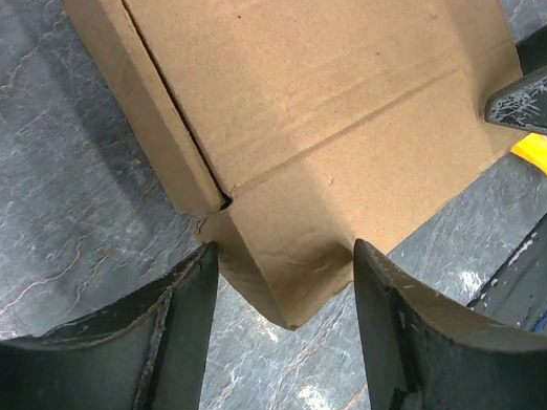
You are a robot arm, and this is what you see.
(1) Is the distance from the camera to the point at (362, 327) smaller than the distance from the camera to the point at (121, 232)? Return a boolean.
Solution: true
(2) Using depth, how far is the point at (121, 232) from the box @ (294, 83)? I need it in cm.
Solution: I get 9.1 cm.
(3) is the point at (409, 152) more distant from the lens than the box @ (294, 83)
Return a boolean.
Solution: true
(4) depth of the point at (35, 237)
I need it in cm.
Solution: Its depth is about 15.4 cm.
